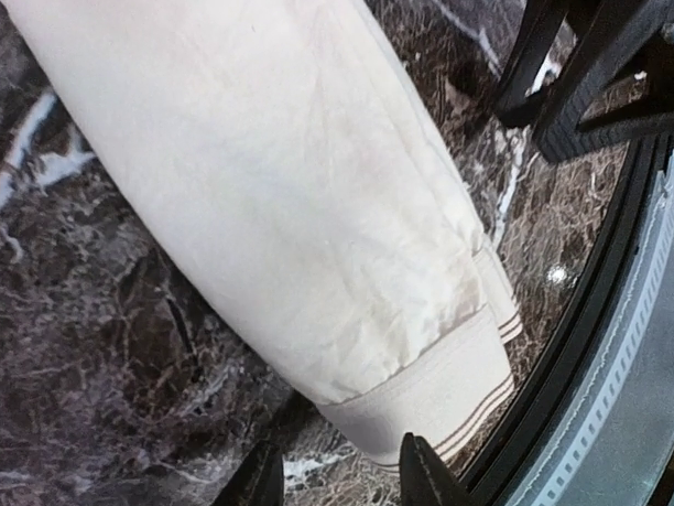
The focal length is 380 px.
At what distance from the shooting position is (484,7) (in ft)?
0.487

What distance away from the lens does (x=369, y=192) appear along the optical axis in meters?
0.102

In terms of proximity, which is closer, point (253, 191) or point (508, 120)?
point (253, 191)

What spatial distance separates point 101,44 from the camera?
0.077 metres

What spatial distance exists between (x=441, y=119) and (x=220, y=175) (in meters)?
0.091

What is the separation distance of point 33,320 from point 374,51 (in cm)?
13.0

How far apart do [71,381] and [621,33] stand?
0.193 m

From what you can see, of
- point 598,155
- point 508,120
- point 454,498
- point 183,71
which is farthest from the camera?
point 598,155

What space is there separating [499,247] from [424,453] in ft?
0.336

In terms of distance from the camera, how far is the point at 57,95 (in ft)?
0.271

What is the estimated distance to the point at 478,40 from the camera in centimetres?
14.6

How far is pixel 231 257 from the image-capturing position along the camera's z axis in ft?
0.301

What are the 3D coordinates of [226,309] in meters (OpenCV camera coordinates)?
(-0.029, 0.014, 0.094)

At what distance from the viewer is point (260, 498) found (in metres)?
0.063

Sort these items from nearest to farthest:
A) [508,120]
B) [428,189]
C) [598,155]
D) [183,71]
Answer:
[183,71], [428,189], [508,120], [598,155]

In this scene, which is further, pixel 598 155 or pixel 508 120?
pixel 598 155

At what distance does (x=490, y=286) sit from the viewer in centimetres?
11.9

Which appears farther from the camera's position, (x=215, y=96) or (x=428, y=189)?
(x=428, y=189)

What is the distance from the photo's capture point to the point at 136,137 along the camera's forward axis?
8.3 cm

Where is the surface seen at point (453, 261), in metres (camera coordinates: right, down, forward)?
(0.035, 0.003, 0.109)

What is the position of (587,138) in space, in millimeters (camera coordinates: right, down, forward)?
(83, -38, 103)

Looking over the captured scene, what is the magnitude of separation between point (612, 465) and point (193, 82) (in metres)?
0.404

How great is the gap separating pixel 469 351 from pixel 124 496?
0.123 m
